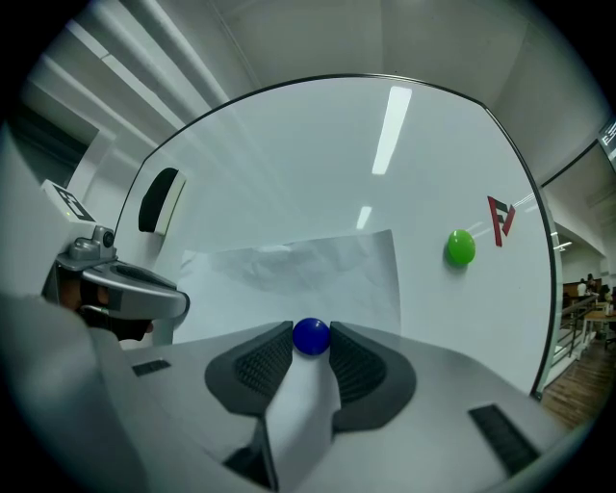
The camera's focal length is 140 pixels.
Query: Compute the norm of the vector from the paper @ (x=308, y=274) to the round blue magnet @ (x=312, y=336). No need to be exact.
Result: 49 mm
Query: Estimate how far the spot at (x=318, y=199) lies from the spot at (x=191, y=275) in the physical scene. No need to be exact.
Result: 166 mm
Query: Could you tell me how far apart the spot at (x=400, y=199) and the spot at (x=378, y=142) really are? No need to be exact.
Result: 77 mm
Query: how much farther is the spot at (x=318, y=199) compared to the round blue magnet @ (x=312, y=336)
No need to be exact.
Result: 30 mm
